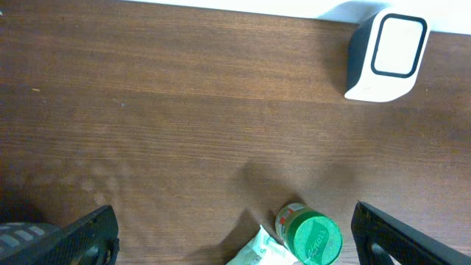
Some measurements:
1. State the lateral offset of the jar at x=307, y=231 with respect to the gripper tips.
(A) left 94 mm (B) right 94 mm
B
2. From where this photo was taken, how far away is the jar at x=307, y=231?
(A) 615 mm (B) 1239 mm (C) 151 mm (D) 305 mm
D
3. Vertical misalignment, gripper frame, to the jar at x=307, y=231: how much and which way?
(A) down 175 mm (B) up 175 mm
A
